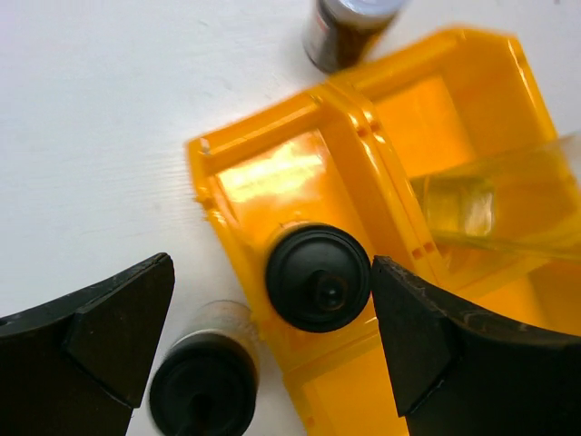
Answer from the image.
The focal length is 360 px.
Prompt: If I'm looking through this camera, how far away is the spot at pixel column 488, row 171, in centimeters?
Response: About 25.7 centimeters from the camera.

Prompt: Estimate the true distance between the spot at pixel column 274, row 92 and the spot at pixel column 282, row 305. [centimeters]
Response: That's roughly 19.5 centimeters.

Prompt: Which is at less depth: the spot at pixel column 282, row 305 or the spot at pixel column 274, row 92?
Response: The spot at pixel column 282, row 305 sits closer.

Prompt: What's the spatial distance between the spot at pixel column 488, row 171 and the spot at pixel column 357, row 258, in centimeters?
Response: Roughly 13.4 centimeters in a straight line.

Prompt: Depth-wise, the spot at pixel column 98, row 291 or the spot at pixel column 149, row 144: which comes first?
Response: I'd say the spot at pixel column 98, row 291.

Prompt: the camera and the spot at pixel column 412, row 252 more than 10 centimeters apart? Reply YES or NO.
Response: YES

Prompt: Depth of the spot at pixel column 357, row 258 from the viewer, in centimeters?
Response: Approximately 20.3 centimeters.

